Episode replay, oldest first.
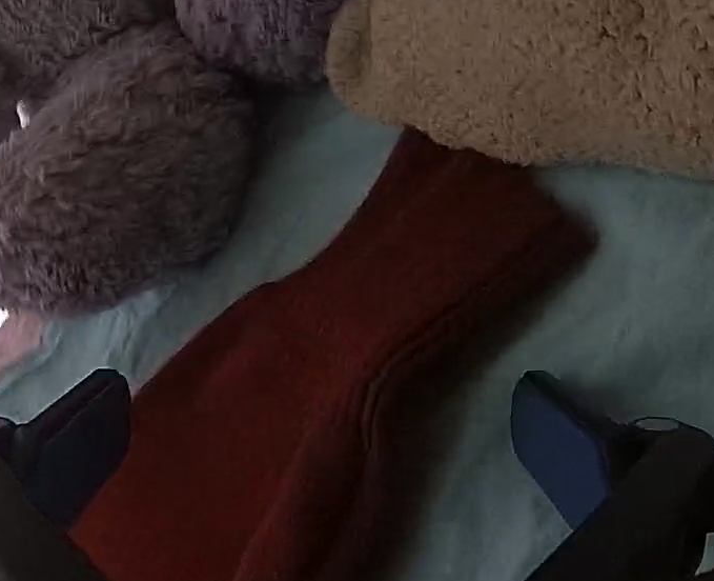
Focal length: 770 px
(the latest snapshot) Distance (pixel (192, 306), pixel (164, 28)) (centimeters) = 11.4
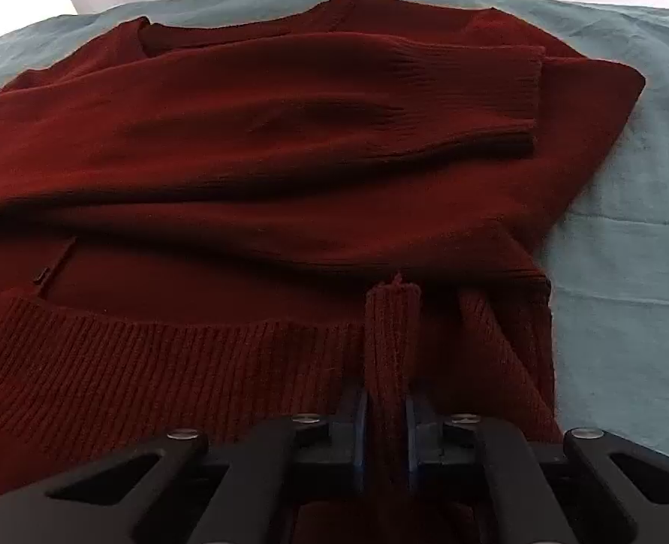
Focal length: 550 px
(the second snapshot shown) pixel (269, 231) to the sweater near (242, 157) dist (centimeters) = 6.5
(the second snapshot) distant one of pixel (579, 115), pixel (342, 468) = pixel (579, 115)
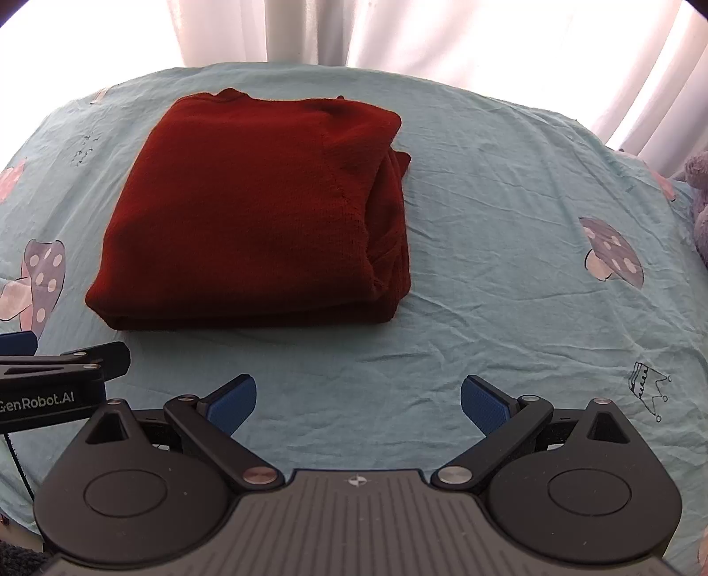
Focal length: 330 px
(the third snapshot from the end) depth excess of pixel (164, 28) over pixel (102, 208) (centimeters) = 4.9
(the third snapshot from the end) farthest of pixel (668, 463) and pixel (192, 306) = pixel (192, 306)
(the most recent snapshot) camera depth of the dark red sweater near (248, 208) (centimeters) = 22.3
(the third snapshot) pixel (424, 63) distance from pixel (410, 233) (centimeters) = 42.9
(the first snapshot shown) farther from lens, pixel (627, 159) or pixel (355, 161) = pixel (355, 161)
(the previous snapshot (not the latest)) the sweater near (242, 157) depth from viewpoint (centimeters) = 26.1
